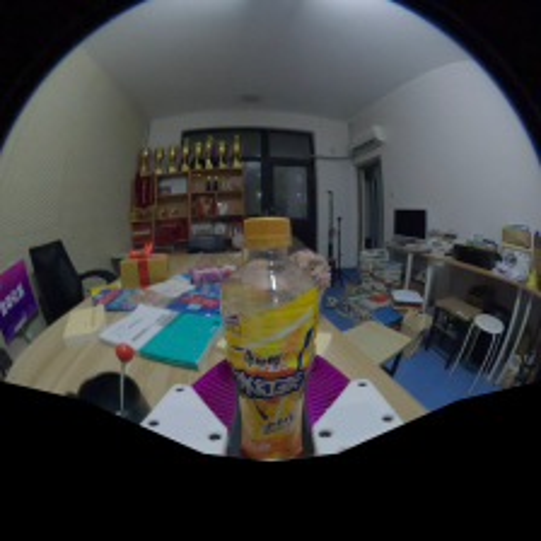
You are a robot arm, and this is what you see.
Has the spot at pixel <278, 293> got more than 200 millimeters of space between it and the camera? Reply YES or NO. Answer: NO
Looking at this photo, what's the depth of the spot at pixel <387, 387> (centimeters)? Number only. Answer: 24.7
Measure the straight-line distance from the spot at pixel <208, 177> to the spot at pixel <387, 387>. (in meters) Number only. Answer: 3.274
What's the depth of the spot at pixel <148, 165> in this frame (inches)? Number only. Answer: 103.1
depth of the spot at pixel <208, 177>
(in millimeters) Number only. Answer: 2894
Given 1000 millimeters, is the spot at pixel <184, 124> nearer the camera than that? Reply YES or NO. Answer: NO
